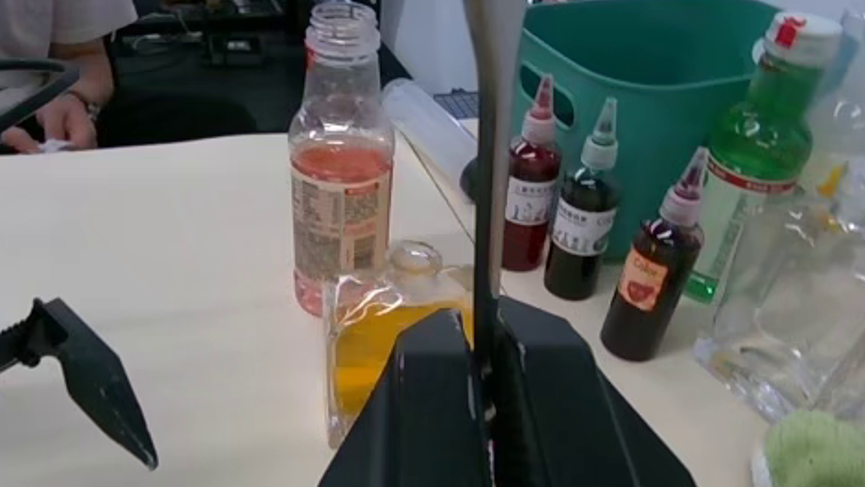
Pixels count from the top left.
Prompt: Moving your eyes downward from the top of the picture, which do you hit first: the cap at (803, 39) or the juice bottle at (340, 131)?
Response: the cap

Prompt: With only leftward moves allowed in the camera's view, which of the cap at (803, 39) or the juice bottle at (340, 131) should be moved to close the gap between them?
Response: the cap

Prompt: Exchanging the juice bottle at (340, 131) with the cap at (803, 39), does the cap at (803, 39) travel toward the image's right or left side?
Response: left

